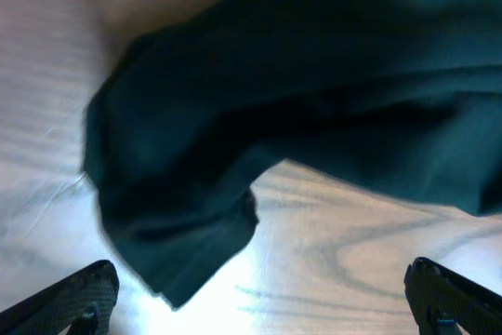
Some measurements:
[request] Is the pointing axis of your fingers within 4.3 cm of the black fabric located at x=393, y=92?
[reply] no
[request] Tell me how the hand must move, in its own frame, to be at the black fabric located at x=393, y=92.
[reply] 6.3 cm to the right, then 4.1 cm up, then 7.4 cm forward
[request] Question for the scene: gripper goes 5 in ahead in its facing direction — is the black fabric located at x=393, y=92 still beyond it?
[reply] no
